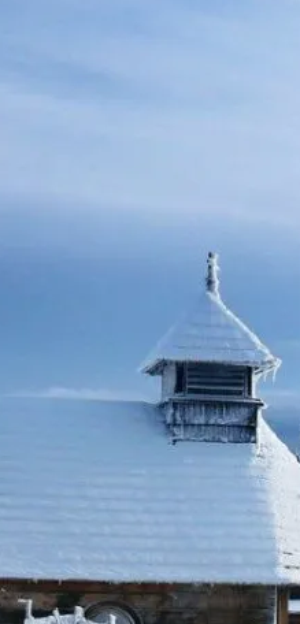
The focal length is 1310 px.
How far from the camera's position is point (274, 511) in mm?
22524

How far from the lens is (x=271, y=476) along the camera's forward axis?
23401mm

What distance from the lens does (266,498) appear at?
22742 millimetres

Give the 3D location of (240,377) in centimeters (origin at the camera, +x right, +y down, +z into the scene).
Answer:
(171, 124, 2476)

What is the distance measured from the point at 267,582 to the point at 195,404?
4.27 metres

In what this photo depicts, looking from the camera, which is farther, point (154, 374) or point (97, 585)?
point (154, 374)

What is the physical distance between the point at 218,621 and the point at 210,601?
1.18ft

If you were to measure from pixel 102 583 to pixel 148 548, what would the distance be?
959 millimetres

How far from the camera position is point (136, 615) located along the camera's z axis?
2105 cm

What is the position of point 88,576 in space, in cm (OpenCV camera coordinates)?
(-97, 418, 2052)

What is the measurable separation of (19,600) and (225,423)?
599cm

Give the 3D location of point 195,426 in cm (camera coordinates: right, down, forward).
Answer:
(83, 210, 2398)

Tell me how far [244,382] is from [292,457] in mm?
1837

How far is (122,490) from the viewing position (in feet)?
73.3

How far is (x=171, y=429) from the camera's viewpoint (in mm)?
23940

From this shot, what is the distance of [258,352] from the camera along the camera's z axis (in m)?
24.5

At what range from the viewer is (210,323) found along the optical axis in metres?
25.0

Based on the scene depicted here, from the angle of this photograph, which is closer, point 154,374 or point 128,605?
point 128,605

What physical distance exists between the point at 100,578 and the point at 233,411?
502cm

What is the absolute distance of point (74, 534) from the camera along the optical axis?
21.3 meters
